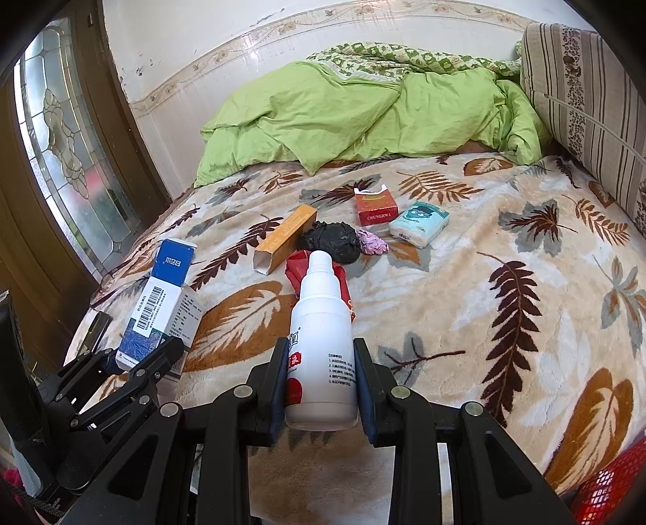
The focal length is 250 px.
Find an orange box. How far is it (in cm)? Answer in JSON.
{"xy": [285, 238], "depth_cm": 29.2}
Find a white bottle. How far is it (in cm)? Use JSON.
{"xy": [321, 323], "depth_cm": 10.3}
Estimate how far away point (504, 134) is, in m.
0.44
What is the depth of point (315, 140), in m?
0.54
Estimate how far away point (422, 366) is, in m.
0.17
